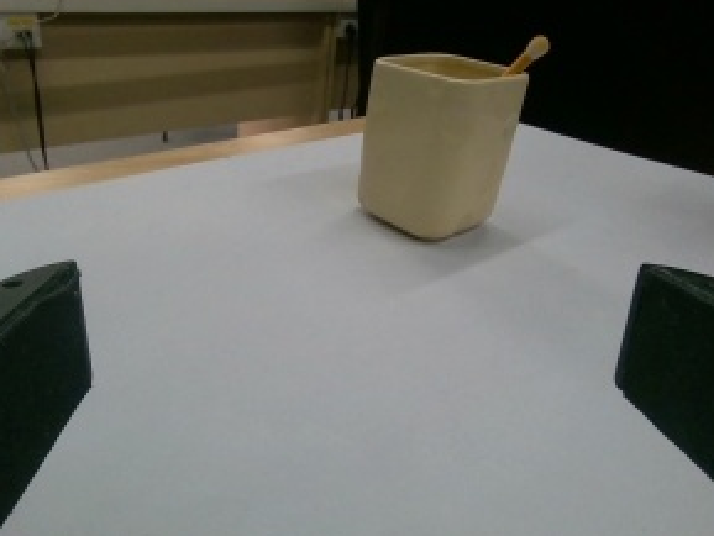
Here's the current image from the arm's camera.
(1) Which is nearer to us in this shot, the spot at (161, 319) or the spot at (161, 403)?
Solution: The spot at (161, 403) is closer.
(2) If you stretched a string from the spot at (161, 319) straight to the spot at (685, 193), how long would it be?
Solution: 485mm or so.
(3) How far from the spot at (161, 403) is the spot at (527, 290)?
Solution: Around 231mm, point to point.
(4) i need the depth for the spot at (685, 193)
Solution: Maybe 527mm.
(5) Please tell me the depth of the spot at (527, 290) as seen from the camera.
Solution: It's 348mm away.
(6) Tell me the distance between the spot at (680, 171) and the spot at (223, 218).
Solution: Roughly 470mm in a straight line.
